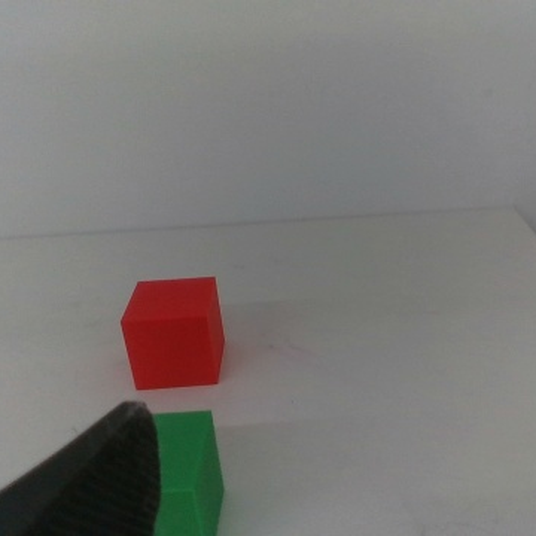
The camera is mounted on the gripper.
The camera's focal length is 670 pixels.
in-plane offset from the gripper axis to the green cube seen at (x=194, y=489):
6.3 cm to the left; 11.3 cm down
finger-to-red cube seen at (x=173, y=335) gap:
30.5 cm
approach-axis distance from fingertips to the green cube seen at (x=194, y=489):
13.1 cm
